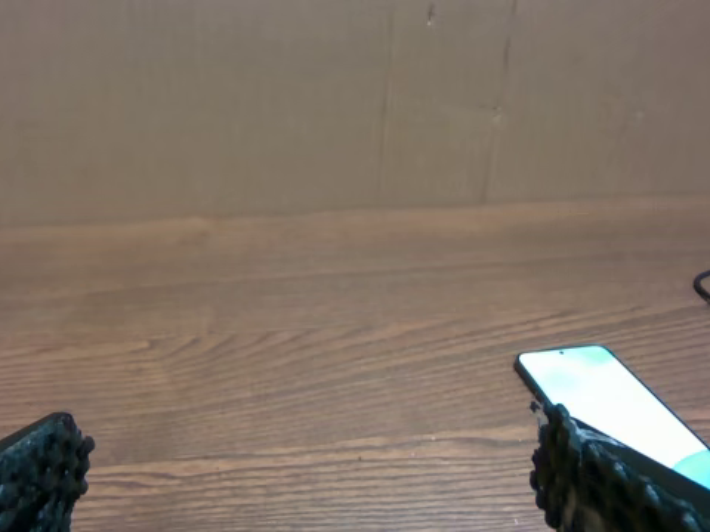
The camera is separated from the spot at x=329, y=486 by 277 mm.
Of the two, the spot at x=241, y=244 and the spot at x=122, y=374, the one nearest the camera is the spot at x=122, y=374.
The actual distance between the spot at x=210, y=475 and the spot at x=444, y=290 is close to 276 mm.
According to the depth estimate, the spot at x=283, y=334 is 398 mm from the camera.
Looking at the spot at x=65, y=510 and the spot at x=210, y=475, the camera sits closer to the spot at x=65, y=510.
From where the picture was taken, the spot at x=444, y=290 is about 470 mm away.
